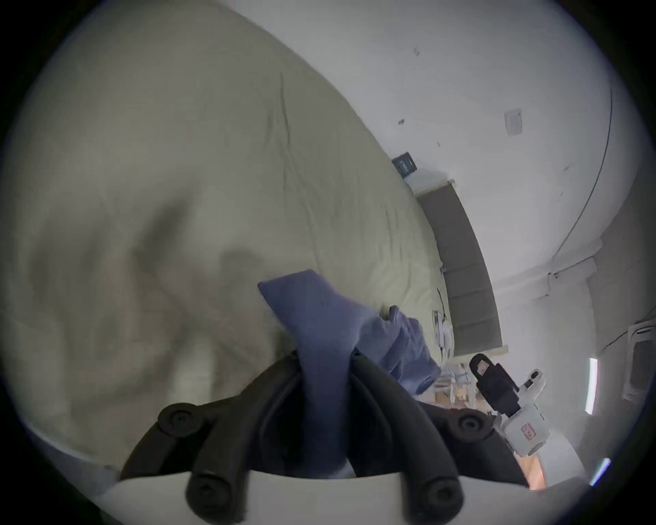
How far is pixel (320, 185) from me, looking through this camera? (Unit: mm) About 258mm.
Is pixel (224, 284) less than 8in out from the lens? Yes.
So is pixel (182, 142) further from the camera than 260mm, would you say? No.
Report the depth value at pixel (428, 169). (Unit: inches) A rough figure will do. About 45in.
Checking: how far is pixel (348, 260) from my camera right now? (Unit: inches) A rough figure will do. About 11in.
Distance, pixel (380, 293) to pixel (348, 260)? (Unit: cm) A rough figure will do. About 11cm.
